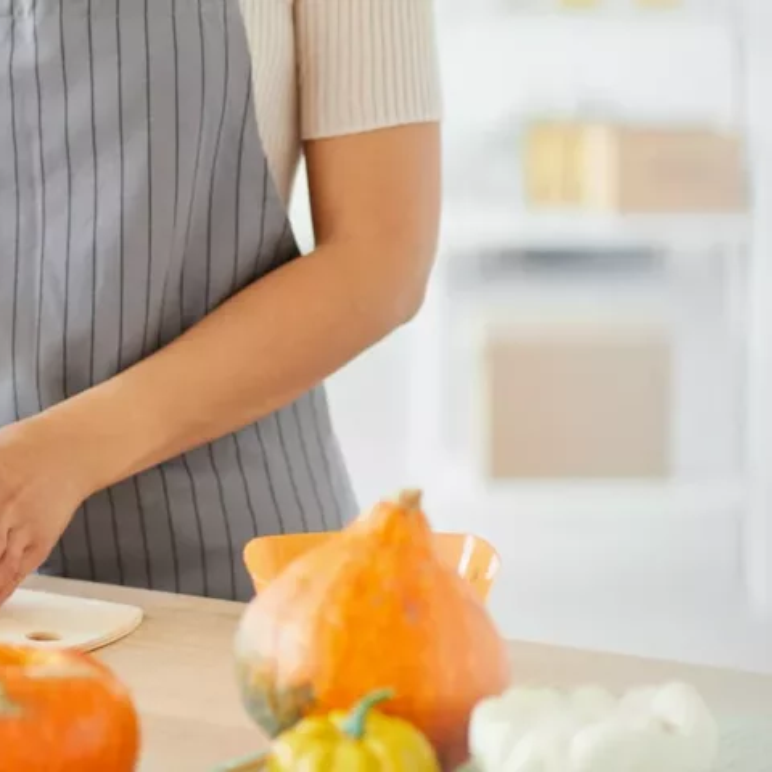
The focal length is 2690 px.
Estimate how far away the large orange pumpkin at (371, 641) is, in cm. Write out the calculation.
Edges: (319, 545), (446, 768)
Physical span ~ 13.2 cm
Span in pixels = sqrt((446 - 319)**2 + (768 - 545)**2) = 257 px
Depth = focal length * physical span / span in pixels = 2690 * 13.2 / 257 = 138.2 cm
